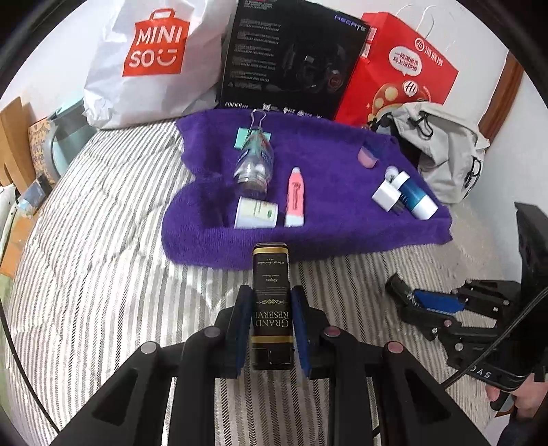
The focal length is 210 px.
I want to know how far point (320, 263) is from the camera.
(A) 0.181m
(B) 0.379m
A
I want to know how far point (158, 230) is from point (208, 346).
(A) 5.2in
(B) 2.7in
A
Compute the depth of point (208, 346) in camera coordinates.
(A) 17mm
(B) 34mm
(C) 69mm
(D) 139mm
C
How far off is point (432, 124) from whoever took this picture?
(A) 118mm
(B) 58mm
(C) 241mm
C
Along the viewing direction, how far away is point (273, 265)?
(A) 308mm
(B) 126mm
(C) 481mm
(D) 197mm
B
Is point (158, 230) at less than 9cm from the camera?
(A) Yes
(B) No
B
